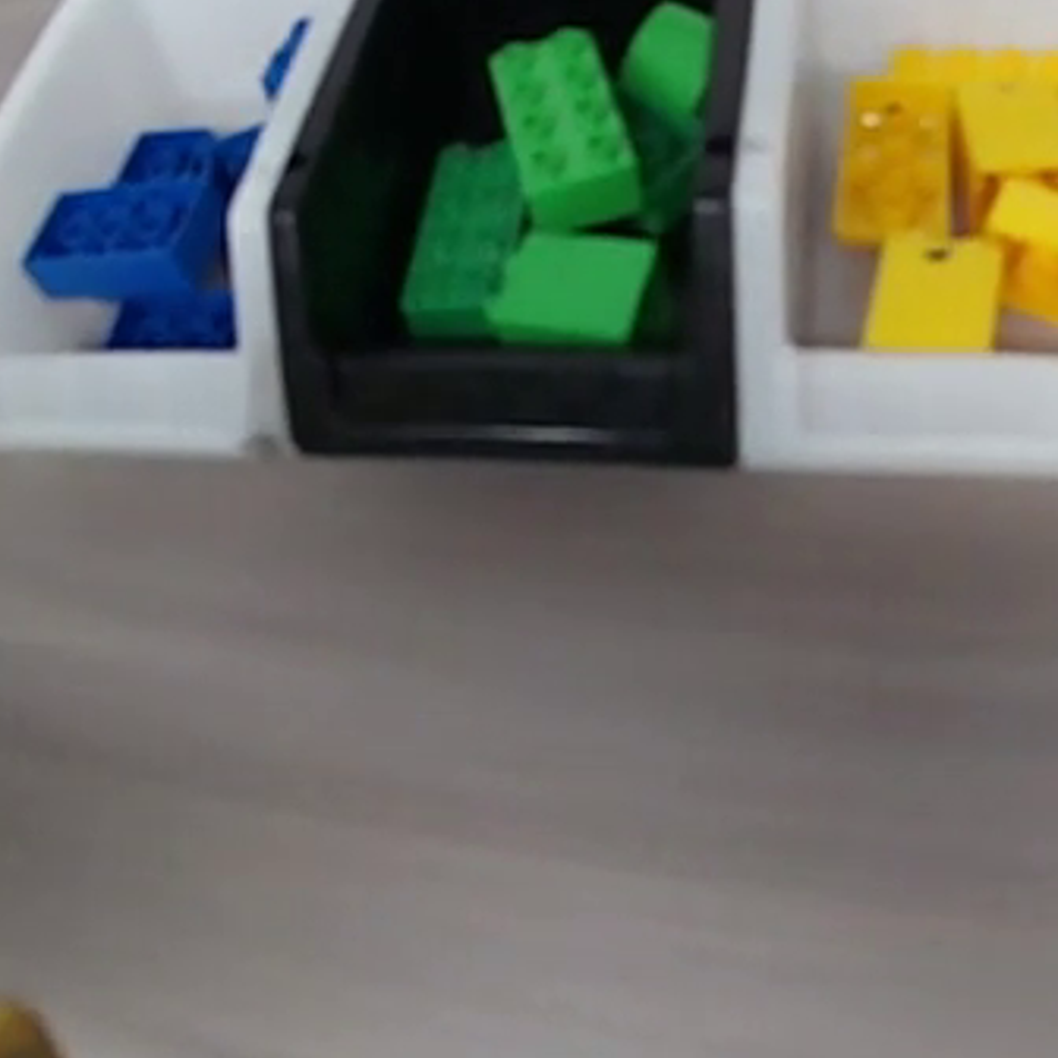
From the camera's angle, does the blue brick at pixel <111, 244> head right if it's pushed at the green lego at pixel <549, 86>?
Answer:
Yes
Going by the picture, should the blue brick at pixel <111, 244> be shifted left or right to make it less off-centre?
Answer:
Right
